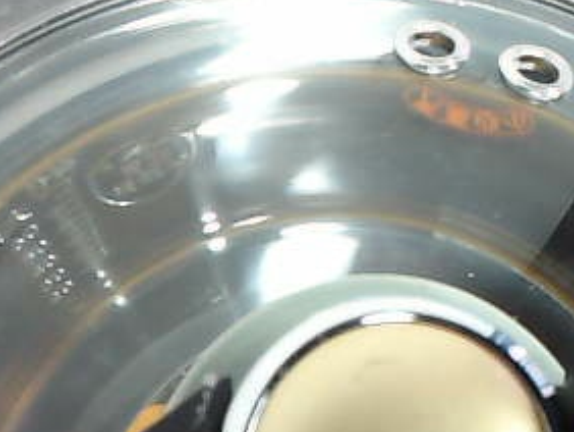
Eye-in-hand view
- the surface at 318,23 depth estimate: 7.9 in
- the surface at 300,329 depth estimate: 4.9 in
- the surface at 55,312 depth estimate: 8.0 in
